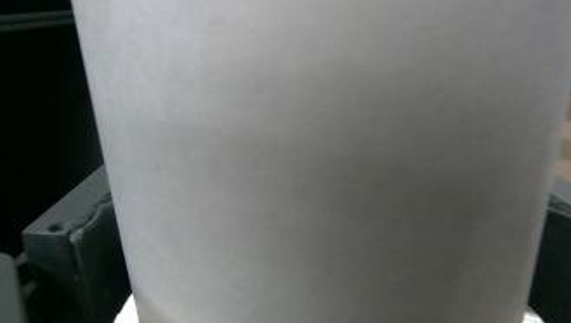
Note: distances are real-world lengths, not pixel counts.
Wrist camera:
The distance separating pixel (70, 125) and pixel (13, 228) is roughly 0.328 meters.
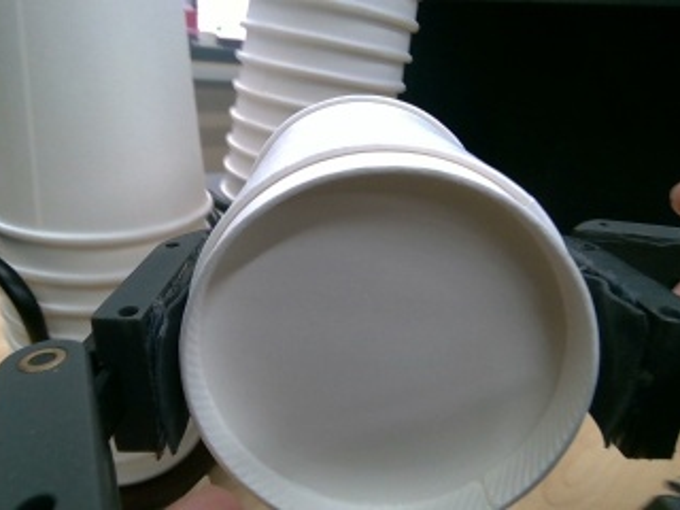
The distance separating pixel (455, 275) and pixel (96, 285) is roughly 0.138 meters.
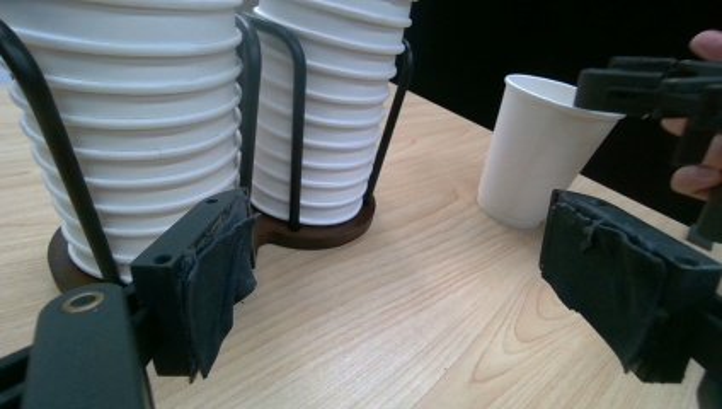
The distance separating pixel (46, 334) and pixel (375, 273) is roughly 0.192 meters.
